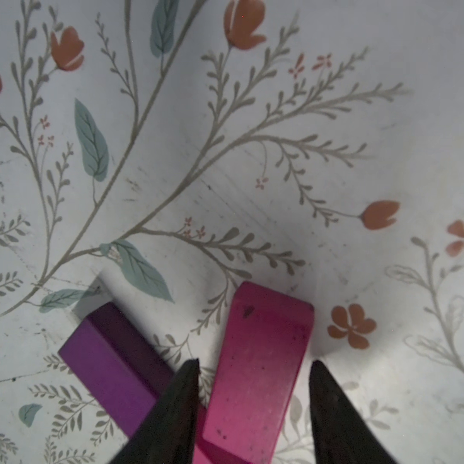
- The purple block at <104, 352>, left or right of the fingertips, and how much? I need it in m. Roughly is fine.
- Just about 0.06m left.
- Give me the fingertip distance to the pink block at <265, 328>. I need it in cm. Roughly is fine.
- Estimated at 2cm.
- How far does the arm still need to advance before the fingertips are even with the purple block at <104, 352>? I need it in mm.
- 13mm more.
